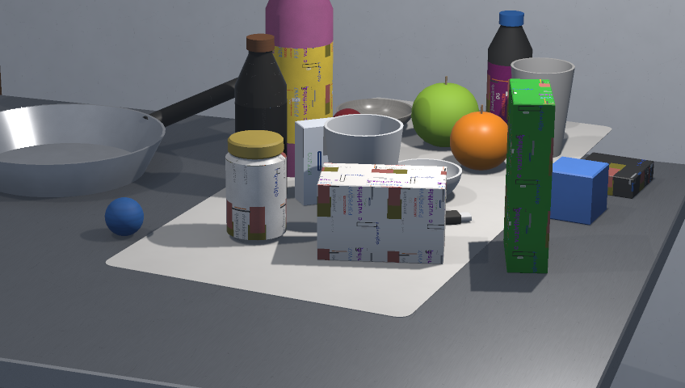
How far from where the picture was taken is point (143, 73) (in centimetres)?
266.3

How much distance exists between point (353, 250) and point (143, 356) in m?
0.296

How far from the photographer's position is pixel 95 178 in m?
1.936

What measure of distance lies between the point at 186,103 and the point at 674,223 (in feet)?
1.970

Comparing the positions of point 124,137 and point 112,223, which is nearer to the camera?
point 112,223

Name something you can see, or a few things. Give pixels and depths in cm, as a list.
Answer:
- ball (123, 217): 180.3 cm

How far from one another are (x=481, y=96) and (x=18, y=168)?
2.665ft

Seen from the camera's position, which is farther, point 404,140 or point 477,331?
point 404,140

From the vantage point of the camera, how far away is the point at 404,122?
216.2cm

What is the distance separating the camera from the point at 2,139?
6.841 feet

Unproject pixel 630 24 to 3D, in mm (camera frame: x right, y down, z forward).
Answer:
(390, -229, 2406)

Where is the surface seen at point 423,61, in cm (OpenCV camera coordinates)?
(11.5, -18.8, 251.6)

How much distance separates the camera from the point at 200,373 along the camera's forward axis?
150.8 centimetres

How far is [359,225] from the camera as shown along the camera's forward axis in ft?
5.731

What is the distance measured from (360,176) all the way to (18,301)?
1.168 feet

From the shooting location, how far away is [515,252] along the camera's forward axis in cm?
172.7

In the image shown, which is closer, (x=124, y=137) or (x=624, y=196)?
(x=624, y=196)

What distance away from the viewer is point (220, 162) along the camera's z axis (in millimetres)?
2064
